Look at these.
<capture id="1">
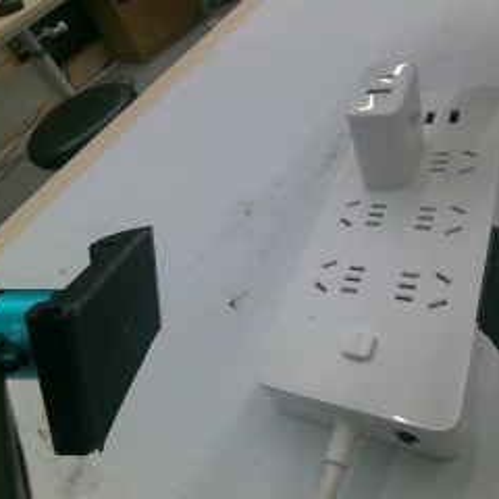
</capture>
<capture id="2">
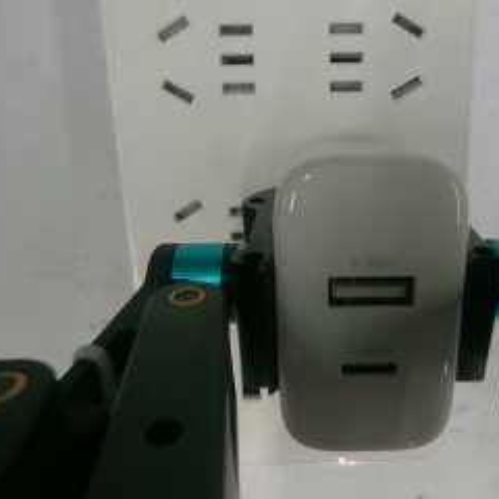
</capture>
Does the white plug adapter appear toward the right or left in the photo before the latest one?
right
